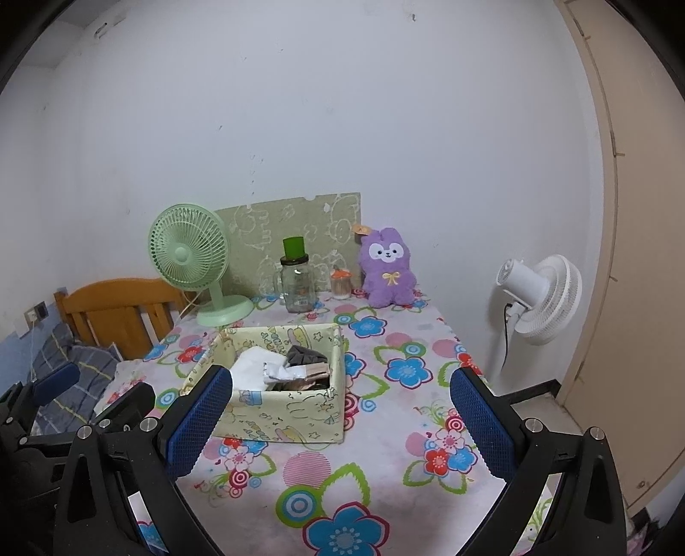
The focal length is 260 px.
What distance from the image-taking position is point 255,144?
0.64m

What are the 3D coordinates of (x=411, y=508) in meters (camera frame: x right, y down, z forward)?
(0.075, 0.227, 0.201)

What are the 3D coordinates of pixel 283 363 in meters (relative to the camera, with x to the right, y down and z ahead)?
(-0.081, 0.101, 0.362)

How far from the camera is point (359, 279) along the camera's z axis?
79.3 centimetres

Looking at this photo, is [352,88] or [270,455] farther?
[352,88]

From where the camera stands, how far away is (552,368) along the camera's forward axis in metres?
0.99

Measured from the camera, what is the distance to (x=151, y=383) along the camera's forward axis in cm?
40.9

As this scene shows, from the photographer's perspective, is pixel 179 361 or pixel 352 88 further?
pixel 352 88

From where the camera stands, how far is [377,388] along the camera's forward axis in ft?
1.29

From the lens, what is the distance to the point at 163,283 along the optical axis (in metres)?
0.74

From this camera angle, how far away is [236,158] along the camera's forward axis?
0.65m

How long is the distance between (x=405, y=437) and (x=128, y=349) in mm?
1139

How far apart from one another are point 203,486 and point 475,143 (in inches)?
39.23

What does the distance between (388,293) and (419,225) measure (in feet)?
0.81

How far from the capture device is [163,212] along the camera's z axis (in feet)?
1.58

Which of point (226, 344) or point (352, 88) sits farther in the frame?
point (352, 88)

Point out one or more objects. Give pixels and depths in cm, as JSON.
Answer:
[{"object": "purple plush rabbit", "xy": [387, 267], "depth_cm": 65.0}, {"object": "pale yellow fabric box", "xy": [295, 417], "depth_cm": 27.3}, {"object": "white floor fan", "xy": [537, 295], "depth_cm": 60.5}, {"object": "white folded cloth", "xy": [252, 370], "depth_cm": 33.5}, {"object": "dark grey cloth", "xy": [306, 355], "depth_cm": 37.4}]

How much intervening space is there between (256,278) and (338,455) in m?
0.62
